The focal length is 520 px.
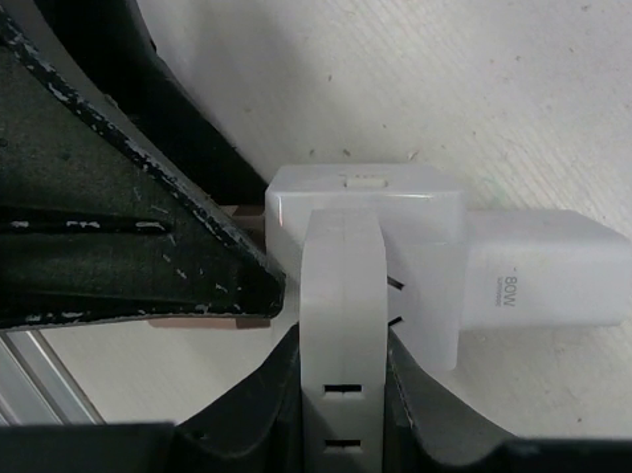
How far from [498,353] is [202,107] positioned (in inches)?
6.90

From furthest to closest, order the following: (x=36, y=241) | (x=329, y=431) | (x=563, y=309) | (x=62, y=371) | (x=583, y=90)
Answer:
(x=62, y=371) > (x=583, y=90) > (x=563, y=309) > (x=36, y=241) > (x=329, y=431)

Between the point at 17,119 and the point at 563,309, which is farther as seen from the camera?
the point at 563,309

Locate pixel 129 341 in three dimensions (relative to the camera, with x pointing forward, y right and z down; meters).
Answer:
(0.269, -0.095, 0.054)

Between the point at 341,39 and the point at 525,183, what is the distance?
100 mm

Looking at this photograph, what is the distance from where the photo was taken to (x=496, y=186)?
0.218m

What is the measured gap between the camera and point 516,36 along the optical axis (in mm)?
213

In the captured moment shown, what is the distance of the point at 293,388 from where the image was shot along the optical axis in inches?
3.88

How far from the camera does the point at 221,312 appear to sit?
0.135 m

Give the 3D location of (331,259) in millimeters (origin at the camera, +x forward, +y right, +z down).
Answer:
(107, 3, 5)

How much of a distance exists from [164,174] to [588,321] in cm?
13.6

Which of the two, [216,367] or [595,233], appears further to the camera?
[216,367]

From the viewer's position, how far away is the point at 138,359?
0.268 m

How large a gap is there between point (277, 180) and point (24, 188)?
6.8 centimetres

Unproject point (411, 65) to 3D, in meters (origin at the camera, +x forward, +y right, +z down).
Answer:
(0.224, 0.041, -0.072)

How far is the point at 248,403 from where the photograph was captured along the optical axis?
0.088 metres

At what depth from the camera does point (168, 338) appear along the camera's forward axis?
0.263m

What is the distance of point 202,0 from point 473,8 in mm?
121

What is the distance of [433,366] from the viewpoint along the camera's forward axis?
15.3 centimetres

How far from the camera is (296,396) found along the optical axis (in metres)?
0.091

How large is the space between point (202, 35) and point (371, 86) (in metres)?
0.083

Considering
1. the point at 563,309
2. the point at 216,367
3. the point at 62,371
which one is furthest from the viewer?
the point at 62,371

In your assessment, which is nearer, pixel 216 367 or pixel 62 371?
pixel 216 367
